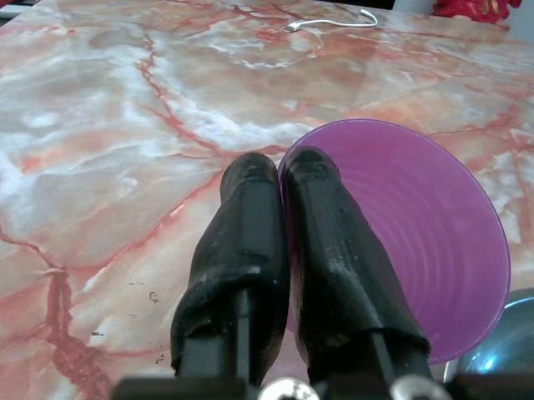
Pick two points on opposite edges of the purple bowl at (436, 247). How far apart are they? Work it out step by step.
Actual size ≈ 8.4 cm
Edges: (345, 120), (492, 325)
Size in the image = sqrt((492 - 345)^2 + (325 - 120)^2) = 252 px
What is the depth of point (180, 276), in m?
0.199
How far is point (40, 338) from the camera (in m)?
0.165
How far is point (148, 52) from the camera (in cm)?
42.0
